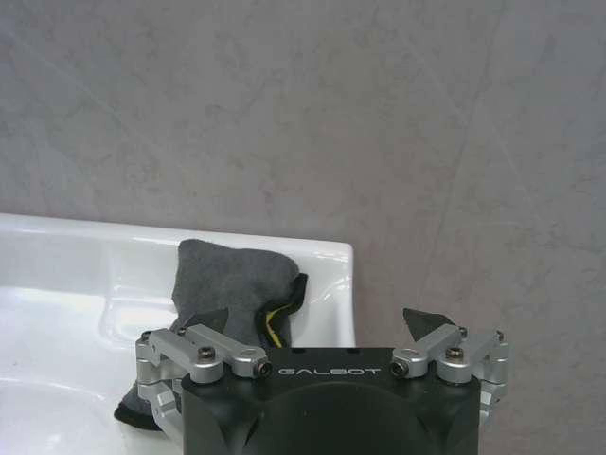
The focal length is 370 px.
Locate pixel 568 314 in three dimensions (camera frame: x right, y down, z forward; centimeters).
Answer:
(27.7, 8.5, 36.7)

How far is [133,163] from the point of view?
31.0 centimetres

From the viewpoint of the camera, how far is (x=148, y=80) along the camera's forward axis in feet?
0.907

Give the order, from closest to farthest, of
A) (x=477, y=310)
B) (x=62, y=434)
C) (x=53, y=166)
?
(x=62, y=434) → (x=53, y=166) → (x=477, y=310)

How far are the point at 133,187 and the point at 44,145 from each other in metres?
0.078

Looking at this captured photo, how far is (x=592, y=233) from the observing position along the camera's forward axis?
323 mm

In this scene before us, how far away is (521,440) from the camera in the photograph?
46.3cm

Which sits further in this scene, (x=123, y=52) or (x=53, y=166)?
(x=53, y=166)

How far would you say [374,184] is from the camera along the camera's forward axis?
311mm

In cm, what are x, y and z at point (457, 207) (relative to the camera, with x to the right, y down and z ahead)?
(14.1, -2.0, 31.9)

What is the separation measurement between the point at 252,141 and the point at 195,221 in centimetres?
9.3

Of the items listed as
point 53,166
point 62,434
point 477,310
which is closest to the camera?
point 62,434

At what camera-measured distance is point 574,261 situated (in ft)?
1.108

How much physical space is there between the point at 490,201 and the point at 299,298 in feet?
0.606

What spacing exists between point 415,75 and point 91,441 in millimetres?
337

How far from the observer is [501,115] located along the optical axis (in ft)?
0.913

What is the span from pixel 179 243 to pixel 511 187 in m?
0.290

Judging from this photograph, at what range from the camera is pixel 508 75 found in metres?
0.264

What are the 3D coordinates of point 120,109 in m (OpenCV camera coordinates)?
(-0.138, -0.096, 0.288)

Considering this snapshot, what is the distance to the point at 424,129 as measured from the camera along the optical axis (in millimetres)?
287

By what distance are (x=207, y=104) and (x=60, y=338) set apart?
0.231 m
